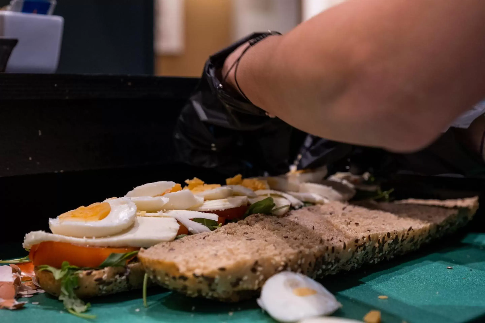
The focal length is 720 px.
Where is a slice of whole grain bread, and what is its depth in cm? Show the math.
Location: (301, 243)
Edge pixels: (150, 272), (475, 209)
Size in the image = √((475 - 150)² + (272 - 209)²) = 331 px
Actual size ≈ 18.8 cm
Distance from the camera = focal length × actual size / size in the image = 720 × 18.8 / 331 = 40.9 cm
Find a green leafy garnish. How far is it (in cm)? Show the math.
Location: (69, 288)
Edge pixels: (50, 266), (84, 318)
Size in the image = √((84 - 50)² + (318 - 266)²) = 62 px
Actual size ≈ 3.3 cm
Distance from the camera = focal length × actual size / size in the image = 720 × 3.3 / 62 = 38.3 cm
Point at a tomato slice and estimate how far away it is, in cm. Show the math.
Location: (71, 253)
Edge pixels: (28, 254), (139, 249)
Size in the image = √((139 - 28)² + (254 - 249)²) = 111 px
Actual size ≈ 5.9 cm
Distance from the camera = focal length × actual size / size in the image = 720 × 5.9 / 111 = 38.3 cm
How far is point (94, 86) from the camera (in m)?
0.518
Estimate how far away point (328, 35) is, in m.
0.349
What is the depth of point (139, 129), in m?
0.567
